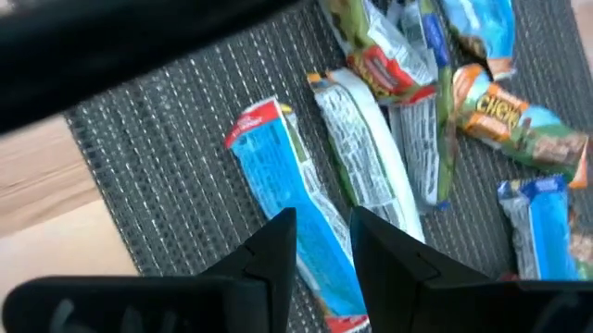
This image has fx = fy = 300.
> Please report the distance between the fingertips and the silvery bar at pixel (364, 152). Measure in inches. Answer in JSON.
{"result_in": 2.6}
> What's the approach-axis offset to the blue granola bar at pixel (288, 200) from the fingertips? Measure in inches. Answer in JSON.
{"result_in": 1.7}
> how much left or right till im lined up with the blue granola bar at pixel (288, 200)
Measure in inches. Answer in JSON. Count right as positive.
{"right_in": -0.6}
